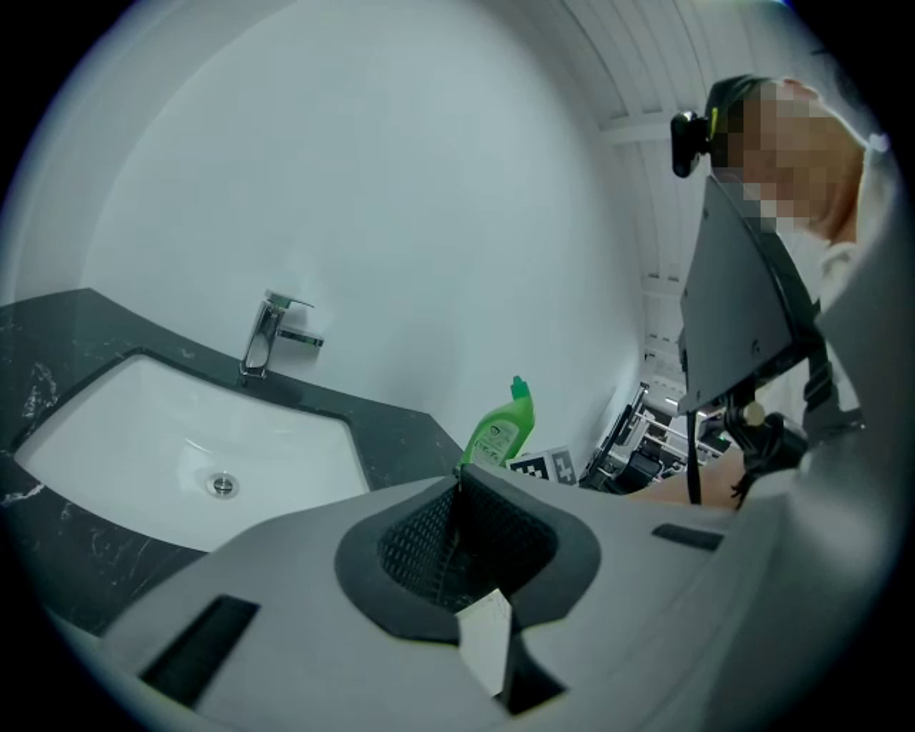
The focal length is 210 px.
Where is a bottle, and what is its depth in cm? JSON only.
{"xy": [501, 425], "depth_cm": 35.1}
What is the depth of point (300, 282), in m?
0.38
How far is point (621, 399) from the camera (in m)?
2.79
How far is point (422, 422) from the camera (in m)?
0.59
